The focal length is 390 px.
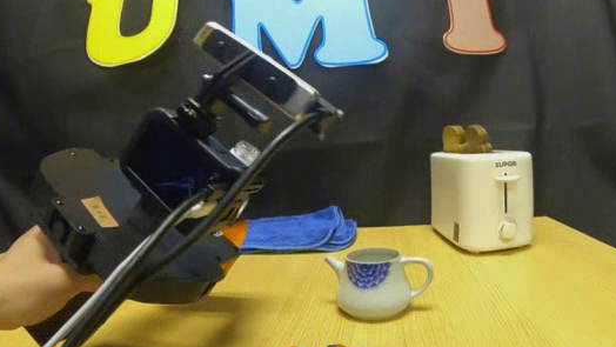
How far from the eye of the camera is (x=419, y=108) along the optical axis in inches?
28.32

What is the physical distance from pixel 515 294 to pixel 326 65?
585 mm

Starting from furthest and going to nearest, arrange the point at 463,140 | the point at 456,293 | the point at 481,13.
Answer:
the point at 481,13 > the point at 463,140 > the point at 456,293

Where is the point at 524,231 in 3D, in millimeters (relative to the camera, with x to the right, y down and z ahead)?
(318, 93, 478)

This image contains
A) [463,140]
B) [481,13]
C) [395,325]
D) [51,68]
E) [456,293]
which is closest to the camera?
[395,325]

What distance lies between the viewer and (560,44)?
0.659 meters

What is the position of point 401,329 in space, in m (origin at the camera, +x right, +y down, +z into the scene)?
(0.086, 0.161, 0.308)

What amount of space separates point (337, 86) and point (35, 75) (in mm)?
804

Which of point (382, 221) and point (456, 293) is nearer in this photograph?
point (456, 293)

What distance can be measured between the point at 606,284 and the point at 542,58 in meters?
0.607

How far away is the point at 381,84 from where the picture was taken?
72.2 cm

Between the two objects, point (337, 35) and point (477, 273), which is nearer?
point (477, 273)

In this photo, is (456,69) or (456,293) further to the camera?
(456,69)

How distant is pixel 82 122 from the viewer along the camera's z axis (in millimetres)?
789

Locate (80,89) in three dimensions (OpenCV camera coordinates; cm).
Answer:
(-56.0, -23.9, 78.4)

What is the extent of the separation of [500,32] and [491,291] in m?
0.644

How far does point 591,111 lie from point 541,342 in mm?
635

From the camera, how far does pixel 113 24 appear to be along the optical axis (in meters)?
0.768

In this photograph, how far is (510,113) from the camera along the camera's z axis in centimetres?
70.2

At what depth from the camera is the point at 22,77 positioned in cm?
78.5

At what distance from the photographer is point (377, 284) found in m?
0.337

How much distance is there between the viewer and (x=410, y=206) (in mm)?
729

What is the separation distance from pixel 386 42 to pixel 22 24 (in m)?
1.027
